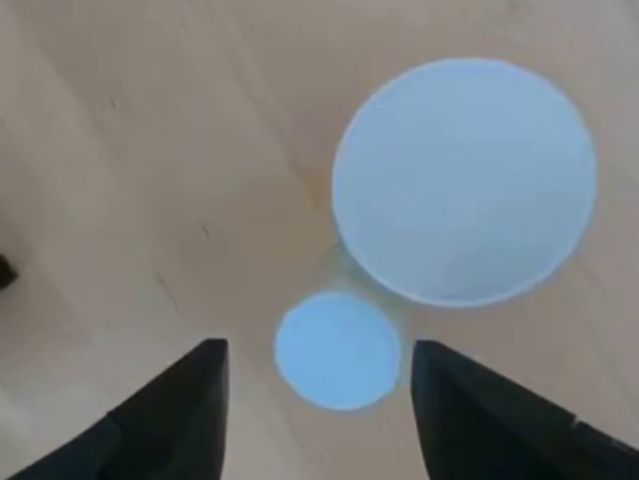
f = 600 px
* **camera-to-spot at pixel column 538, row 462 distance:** 6.7 cm
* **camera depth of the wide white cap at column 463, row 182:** 11.0 cm
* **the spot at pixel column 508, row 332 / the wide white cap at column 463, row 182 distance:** 8.8 cm
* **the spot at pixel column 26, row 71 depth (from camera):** 18.7 cm
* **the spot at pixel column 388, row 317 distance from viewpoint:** 12.4 cm
